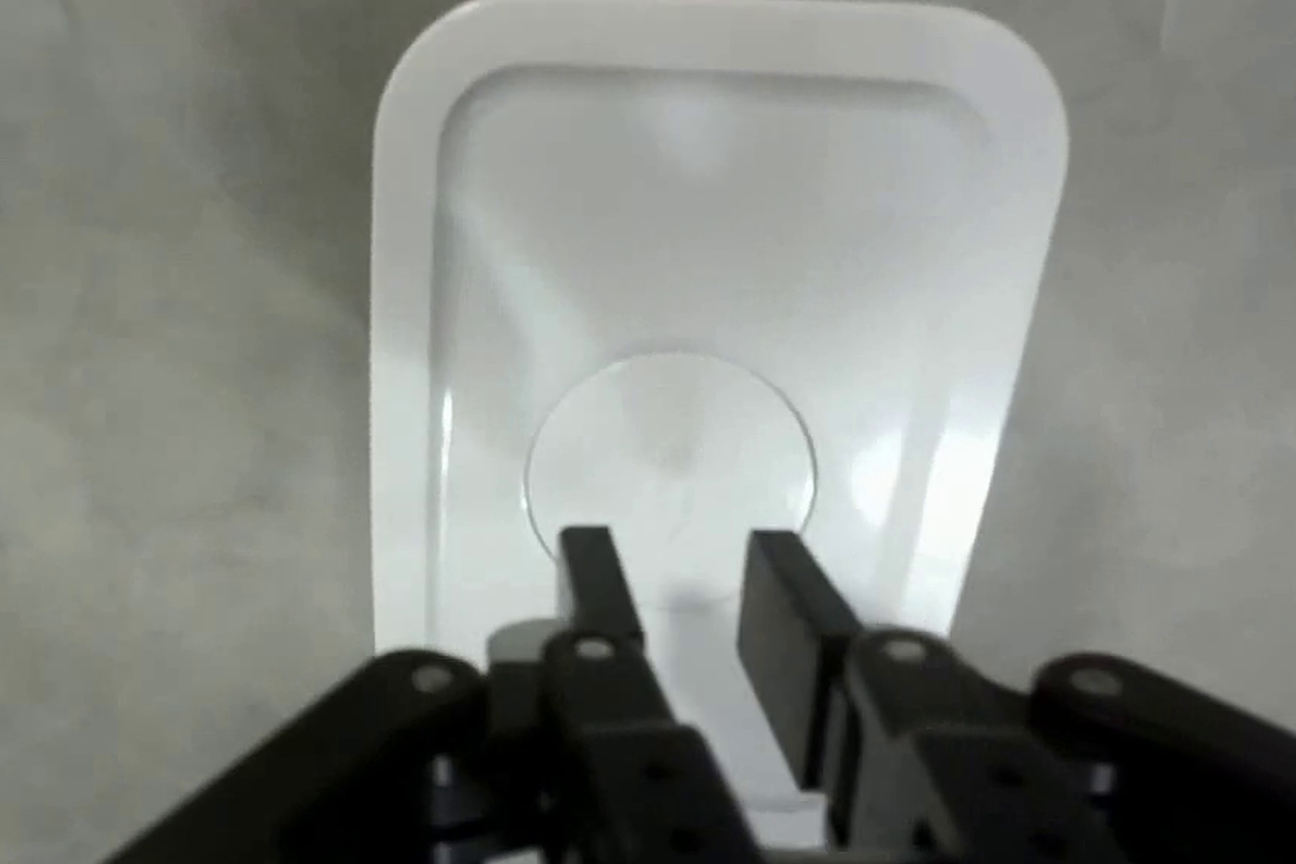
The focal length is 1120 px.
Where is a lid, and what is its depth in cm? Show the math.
Location: (698, 198)
Edge pixels: (371, 311), (995, 459)
Apparent size = sqrt((995 - 371)^2 + (459 - 311)^2) = 641 px
Actual size: about 10.5 cm
Depth = focal length * actual size / apparent size = 1120 * 10.5 / 641 = 18.3 cm
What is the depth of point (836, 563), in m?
0.195
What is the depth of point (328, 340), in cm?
36.4
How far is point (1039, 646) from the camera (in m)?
0.390
